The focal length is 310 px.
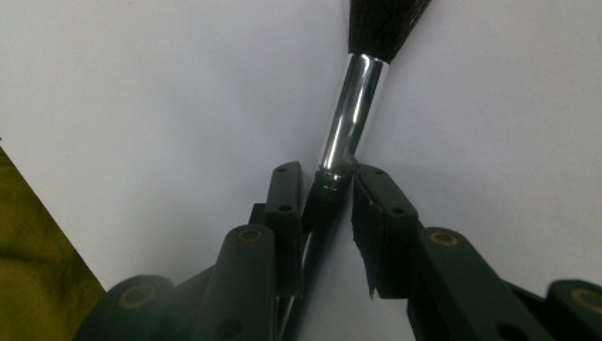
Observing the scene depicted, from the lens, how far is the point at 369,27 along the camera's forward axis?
0.081 metres

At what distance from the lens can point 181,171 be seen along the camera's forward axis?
125 mm

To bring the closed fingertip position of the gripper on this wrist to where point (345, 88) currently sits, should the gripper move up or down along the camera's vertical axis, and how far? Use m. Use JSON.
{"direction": "up", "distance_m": 0.029}

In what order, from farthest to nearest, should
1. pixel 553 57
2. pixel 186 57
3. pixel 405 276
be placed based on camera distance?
1. pixel 186 57
2. pixel 553 57
3. pixel 405 276

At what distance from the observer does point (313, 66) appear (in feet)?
0.355

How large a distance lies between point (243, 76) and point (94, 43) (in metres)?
0.066

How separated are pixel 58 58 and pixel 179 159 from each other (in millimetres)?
68

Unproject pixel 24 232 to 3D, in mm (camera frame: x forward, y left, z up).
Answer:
(213, 192, -43)

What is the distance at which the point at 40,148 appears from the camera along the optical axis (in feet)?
0.450

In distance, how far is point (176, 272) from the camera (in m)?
0.132

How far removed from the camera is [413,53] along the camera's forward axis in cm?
10.1

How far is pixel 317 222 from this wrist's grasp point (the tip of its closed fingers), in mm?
24

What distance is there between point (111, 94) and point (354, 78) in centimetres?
10.2

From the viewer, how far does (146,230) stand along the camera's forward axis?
0.433ft

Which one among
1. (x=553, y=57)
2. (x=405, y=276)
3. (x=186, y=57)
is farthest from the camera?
(x=186, y=57)

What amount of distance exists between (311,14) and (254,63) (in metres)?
0.026

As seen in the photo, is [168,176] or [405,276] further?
[168,176]

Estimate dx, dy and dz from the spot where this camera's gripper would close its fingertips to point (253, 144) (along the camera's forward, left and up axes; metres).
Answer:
(0.005, 0.027, 0.016)

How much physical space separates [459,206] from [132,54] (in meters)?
0.136

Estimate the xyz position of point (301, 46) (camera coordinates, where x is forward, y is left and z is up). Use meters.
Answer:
(0.108, 0.000, 0.043)

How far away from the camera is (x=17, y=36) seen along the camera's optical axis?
0.132 m

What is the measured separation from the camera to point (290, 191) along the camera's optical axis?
80 millimetres

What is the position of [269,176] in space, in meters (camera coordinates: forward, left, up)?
(0.118, 0.012, -0.003)

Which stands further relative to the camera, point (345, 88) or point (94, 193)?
point (94, 193)

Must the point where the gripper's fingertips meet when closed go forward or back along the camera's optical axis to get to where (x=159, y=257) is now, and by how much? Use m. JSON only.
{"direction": "forward", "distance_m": 0.020}

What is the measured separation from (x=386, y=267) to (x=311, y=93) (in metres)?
0.065

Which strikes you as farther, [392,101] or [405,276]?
[392,101]
